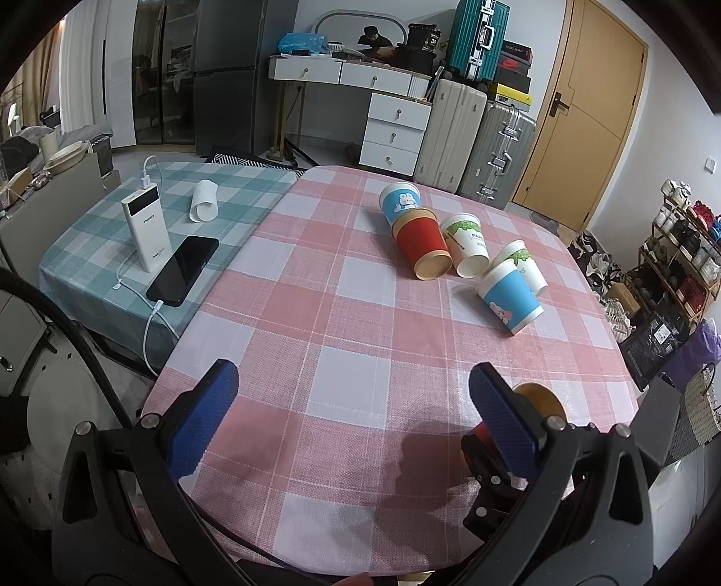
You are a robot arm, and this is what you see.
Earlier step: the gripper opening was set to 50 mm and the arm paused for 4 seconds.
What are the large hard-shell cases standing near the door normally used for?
They are used for packing and carrying clothes and belongings when travelling.

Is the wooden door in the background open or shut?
Shut

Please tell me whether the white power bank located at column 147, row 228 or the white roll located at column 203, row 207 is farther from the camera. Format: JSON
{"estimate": "white roll"}

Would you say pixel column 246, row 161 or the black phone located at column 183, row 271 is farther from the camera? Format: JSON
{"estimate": "pixel column 246, row 161"}

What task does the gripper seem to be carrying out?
It seems to be handling and gathering paper cups on a table.

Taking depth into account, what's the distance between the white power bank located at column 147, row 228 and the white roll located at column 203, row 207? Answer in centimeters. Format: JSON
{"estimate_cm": 16.5}

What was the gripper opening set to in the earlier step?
50 mm

